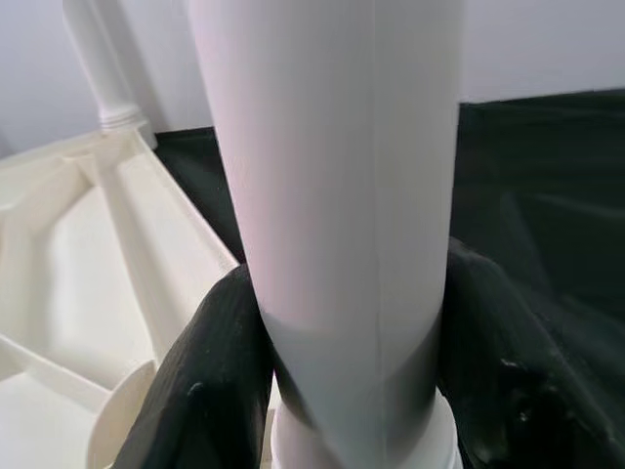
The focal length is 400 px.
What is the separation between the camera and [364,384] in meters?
0.065

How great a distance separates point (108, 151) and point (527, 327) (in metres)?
0.516

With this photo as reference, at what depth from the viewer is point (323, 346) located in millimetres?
63

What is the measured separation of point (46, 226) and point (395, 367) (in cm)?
38.1

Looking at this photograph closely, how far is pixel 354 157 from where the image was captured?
0.053 m

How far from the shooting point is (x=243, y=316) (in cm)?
6.7

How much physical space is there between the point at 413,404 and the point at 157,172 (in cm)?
36.3

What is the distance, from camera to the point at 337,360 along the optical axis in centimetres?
6.4

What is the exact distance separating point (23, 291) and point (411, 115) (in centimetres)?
29.5

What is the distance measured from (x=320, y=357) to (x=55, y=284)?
0.864 ft

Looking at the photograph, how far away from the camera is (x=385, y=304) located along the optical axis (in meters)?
0.059

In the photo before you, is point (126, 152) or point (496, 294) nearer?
point (496, 294)

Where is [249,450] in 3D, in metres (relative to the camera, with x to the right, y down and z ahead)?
(-0.010, 0.036, 0.064)

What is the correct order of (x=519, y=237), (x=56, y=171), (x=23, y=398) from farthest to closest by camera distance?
(x=56, y=171), (x=519, y=237), (x=23, y=398)

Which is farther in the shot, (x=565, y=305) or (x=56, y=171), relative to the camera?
(x=56, y=171)

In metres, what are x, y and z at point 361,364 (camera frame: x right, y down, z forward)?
(0.008, 0.022, 0.064)

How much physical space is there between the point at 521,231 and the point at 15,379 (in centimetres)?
30.7

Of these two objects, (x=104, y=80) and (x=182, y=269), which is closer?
(x=182, y=269)

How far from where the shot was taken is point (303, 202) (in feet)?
0.180

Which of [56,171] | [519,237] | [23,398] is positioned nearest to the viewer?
[23,398]

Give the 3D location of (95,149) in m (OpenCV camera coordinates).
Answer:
(-0.264, -0.097, 0.481)

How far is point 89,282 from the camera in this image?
259 mm

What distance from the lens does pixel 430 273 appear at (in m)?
0.060
